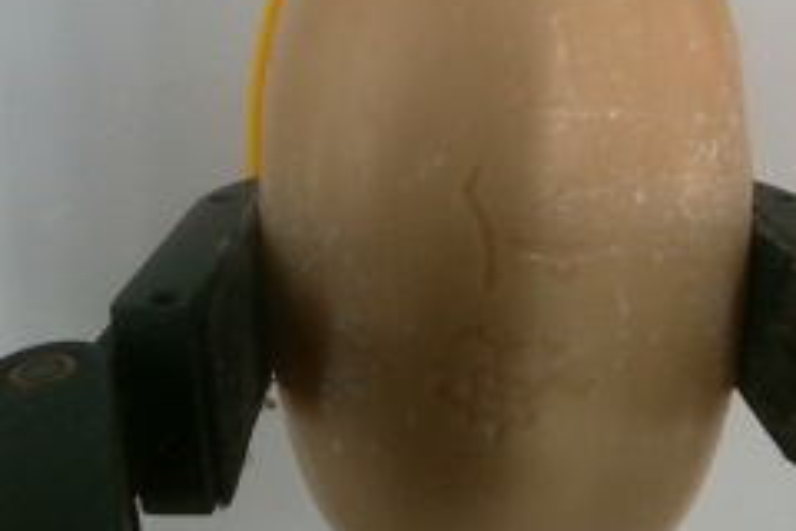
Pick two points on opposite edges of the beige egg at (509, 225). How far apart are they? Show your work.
Physical span ≈ 5.5 cm
Edges: (263, 225), (747, 225)
Span in the image = 747 − 263 = 484 px
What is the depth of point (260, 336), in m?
0.087
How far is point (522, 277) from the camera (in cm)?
7.2
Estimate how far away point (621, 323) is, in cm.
7.4
